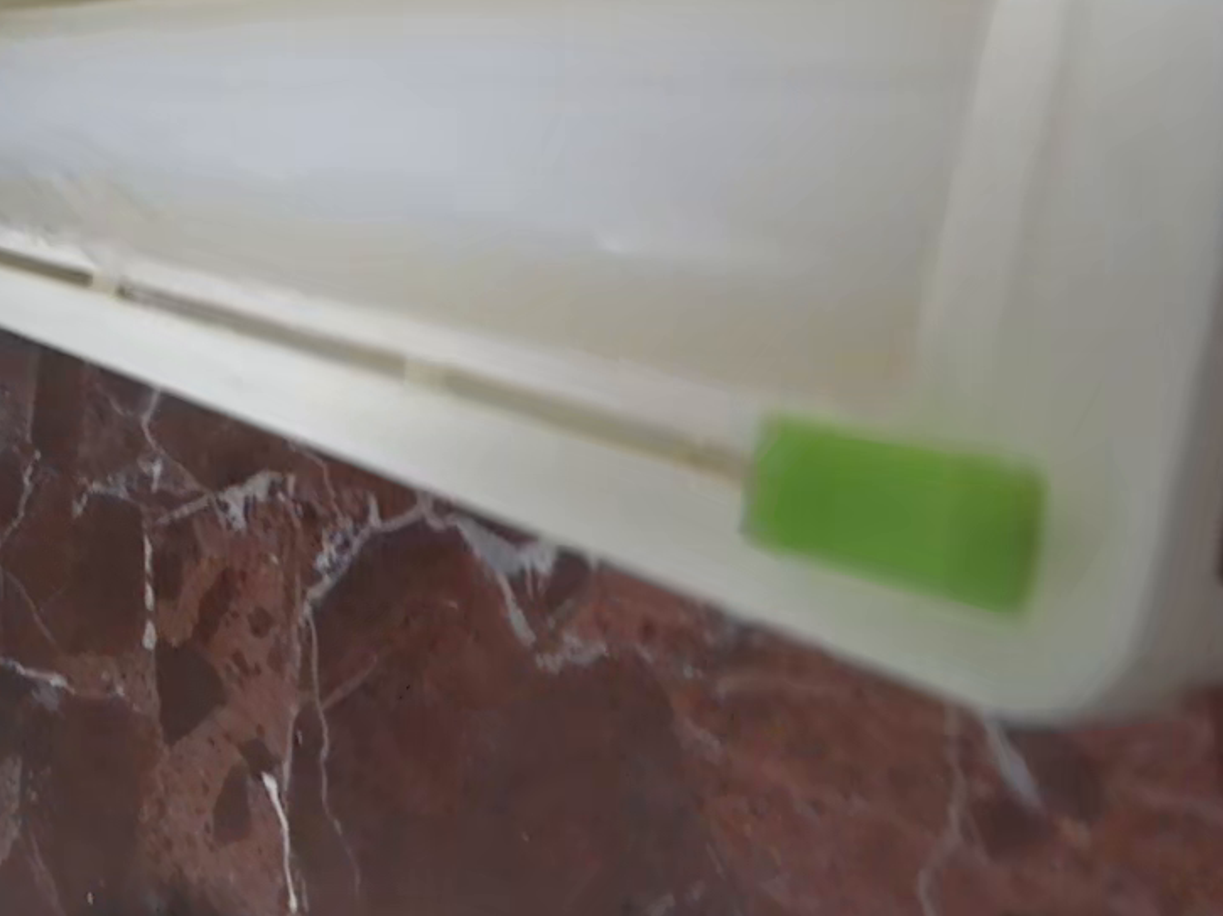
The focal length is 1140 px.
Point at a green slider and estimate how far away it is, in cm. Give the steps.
Position in the image: (910, 515)
Endpoints: (878, 580), (912, 444)
Size in pixels = sqrt((912 - 878)**2 + (580 - 444)**2) = 140 px
Actual size ~ 1.0 cm
Distance = focal length * actual size / size in pixels = 1140 * 1.0 / 140 = 8.1 cm
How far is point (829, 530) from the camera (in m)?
0.089
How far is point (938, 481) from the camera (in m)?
0.084
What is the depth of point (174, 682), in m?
0.284
